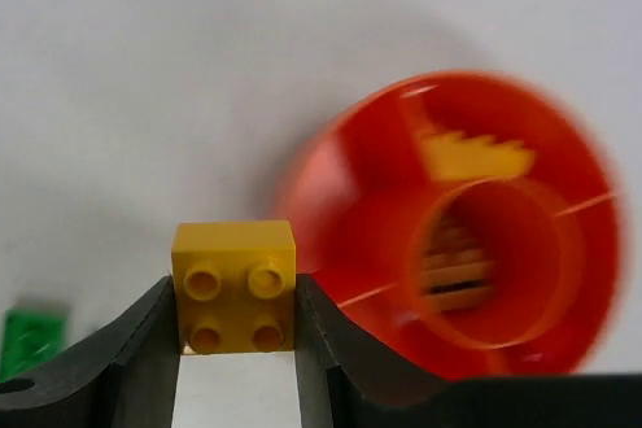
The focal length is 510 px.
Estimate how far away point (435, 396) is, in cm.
4.0
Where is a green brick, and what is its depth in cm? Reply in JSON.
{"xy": [34, 333], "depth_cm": 27.5}
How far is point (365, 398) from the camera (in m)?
0.06
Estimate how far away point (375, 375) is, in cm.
7.6
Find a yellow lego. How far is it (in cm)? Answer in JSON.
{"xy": [232, 267], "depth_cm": 12.5}
